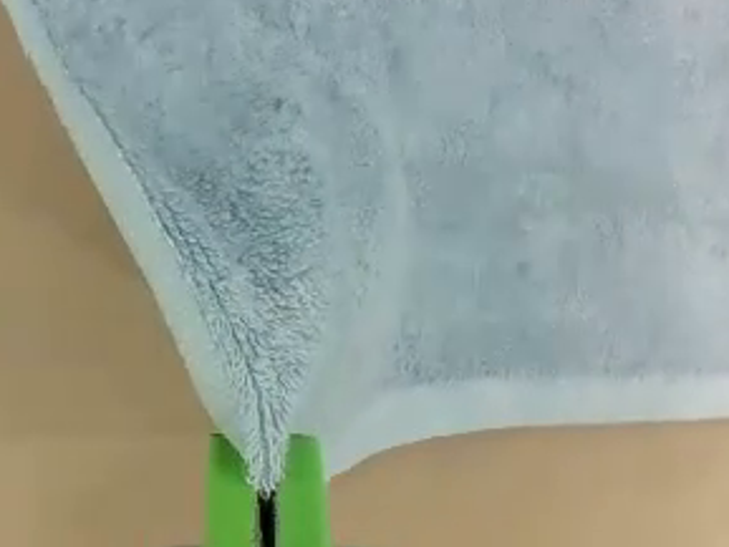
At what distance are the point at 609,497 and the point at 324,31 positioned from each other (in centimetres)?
21.0

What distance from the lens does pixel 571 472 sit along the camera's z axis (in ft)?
1.09

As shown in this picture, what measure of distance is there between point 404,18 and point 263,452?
0.505ft

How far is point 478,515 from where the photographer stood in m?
0.33

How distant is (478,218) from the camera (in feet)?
0.95

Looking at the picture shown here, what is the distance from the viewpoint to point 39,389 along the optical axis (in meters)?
0.27

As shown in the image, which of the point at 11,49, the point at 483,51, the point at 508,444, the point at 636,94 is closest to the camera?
the point at 11,49

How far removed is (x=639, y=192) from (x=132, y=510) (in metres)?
0.20

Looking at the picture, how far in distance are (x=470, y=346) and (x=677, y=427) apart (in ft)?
0.33

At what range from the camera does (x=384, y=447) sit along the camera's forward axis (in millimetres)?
307

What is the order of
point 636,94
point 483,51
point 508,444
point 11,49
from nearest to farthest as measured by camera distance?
1. point 11,49
2. point 483,51
3. point 636,94
4. point 508,444

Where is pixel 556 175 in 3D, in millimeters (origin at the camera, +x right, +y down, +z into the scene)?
(63, -32, 294)

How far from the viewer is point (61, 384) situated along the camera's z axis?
27.6 centimetres

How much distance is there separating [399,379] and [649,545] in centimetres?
14.1

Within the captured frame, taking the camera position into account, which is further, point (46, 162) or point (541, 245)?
point (541, 245)

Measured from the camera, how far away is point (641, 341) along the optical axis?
1.058 feet

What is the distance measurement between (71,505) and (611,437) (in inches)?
7.69

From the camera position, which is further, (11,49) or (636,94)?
(636,94)

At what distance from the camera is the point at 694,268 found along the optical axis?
0.32m

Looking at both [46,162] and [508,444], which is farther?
[508,444]

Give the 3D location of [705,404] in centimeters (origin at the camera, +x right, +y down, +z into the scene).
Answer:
(13.3, 5.0, 33.8)

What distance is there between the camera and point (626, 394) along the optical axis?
0.33 metres

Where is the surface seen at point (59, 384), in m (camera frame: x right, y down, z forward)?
(-0.095, 0.035, 0.275)
